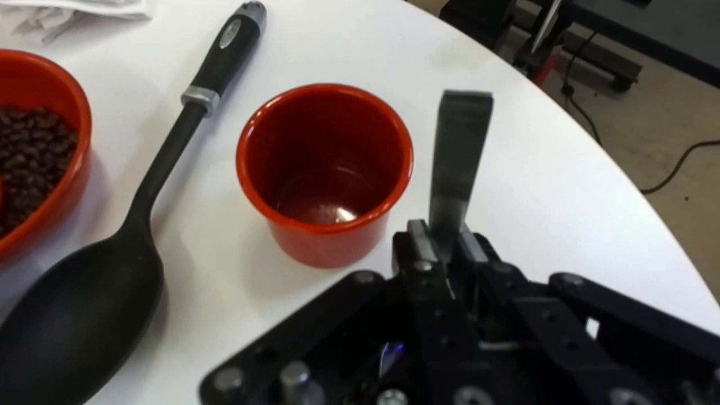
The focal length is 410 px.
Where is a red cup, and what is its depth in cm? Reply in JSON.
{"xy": [323, 158], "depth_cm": 29.0}
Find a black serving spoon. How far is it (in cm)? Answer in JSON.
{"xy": [73, 327], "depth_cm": 22.6}
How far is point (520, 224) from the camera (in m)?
0.288
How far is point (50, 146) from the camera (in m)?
0.287
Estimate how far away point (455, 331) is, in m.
0.092
